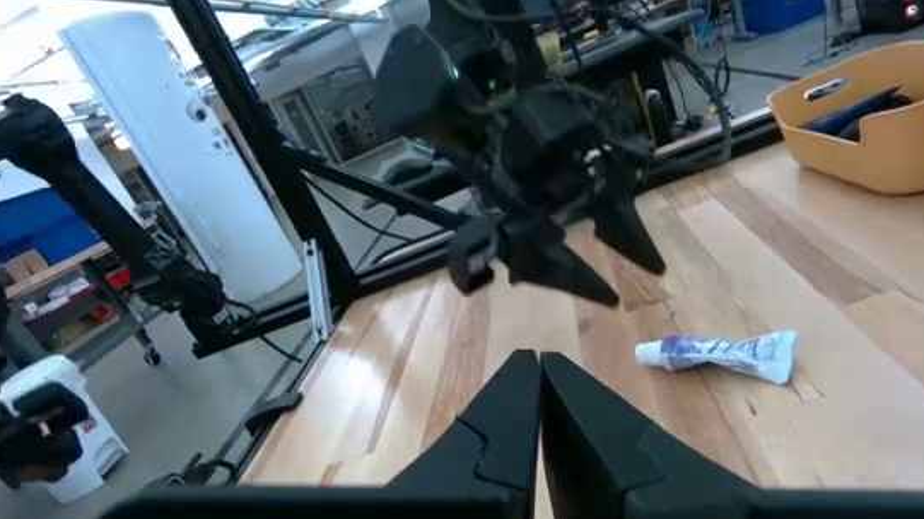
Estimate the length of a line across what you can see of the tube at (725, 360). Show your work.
Physical size ~ 9.2 cm
Opposite edges: (648, 365), (795, 357)
Size in pixels = sqrt((795 - 648)**2 + (365 - 357)**2) = 147 px
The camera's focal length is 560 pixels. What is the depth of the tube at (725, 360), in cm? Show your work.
Distance from the camera = focal length * physical size / size in pixels = 560 * 9.2 / 147 = 35.0 cm
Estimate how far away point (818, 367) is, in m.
0.33
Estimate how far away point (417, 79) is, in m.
0.37
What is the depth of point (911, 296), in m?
0.35
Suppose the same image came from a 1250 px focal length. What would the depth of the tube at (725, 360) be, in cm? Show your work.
Distance from the camera = focal length * physical size / size in pixels = 1250 * 9.2 / 147 = 78.2 cm
